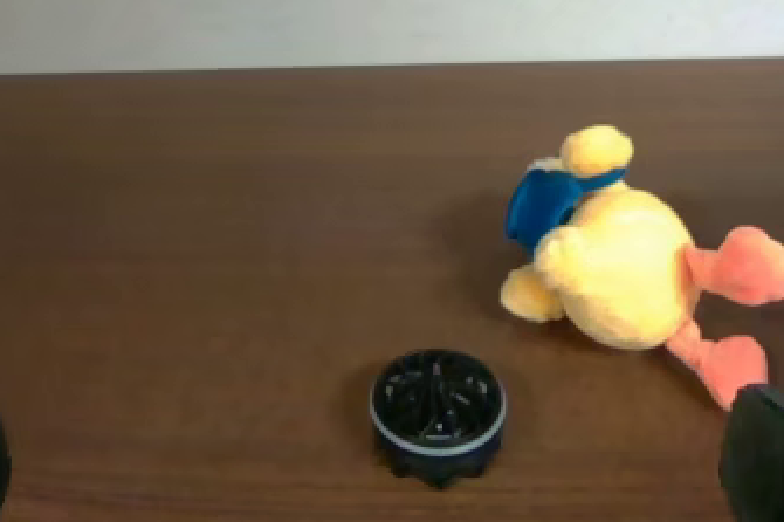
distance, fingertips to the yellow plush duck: 0.233 m
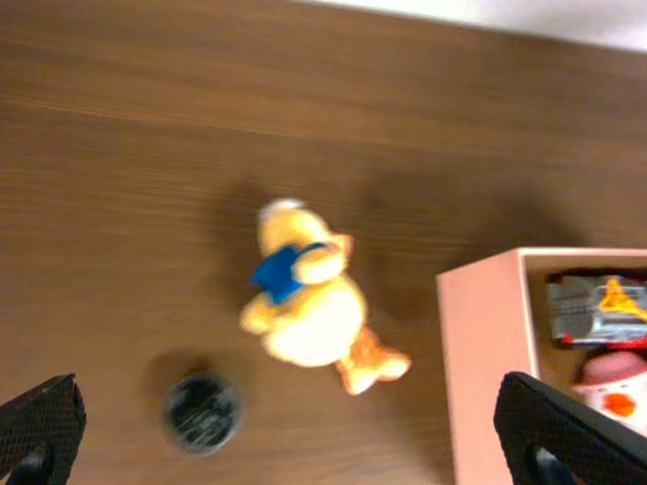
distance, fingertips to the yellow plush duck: 0.194 m
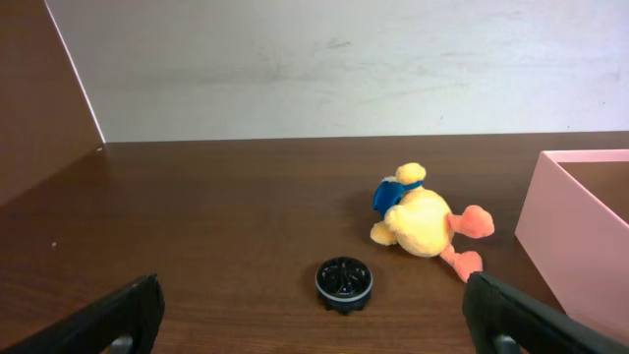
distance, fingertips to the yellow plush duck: 0.233 m
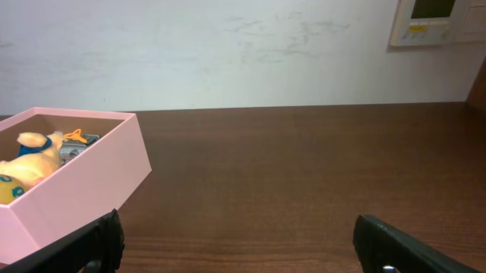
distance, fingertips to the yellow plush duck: 0.364 m
